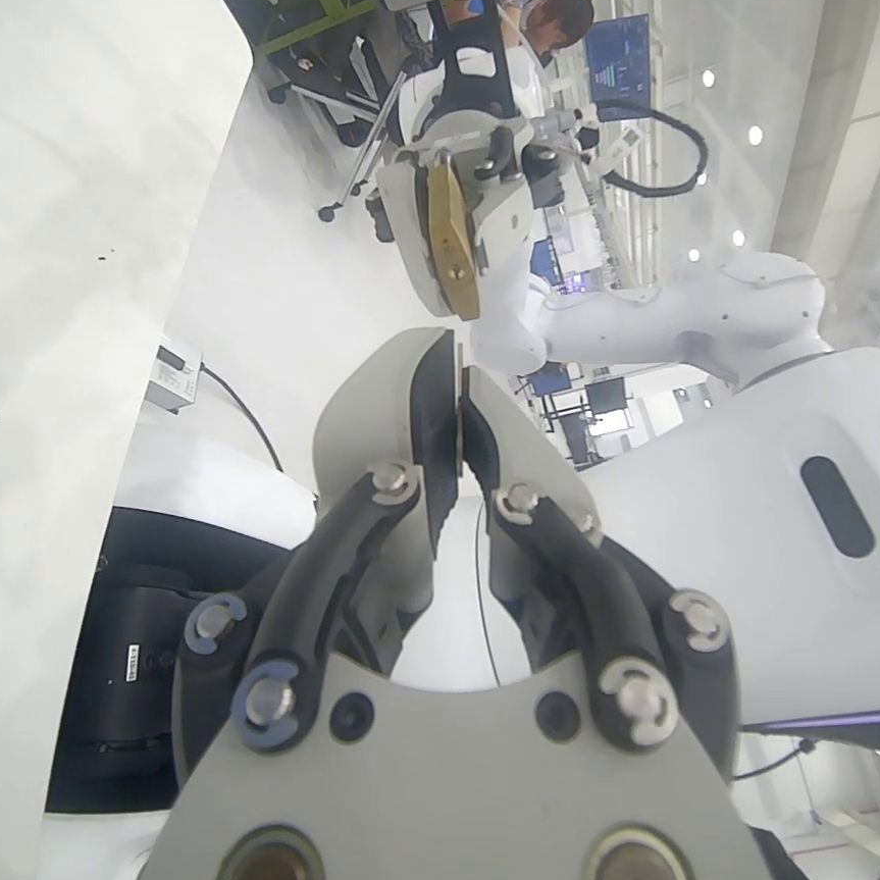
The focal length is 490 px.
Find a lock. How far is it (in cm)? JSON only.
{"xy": [451, 236], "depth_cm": 15.6}
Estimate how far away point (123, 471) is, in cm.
56.5
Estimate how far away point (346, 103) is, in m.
1.876
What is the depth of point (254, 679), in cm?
6.0
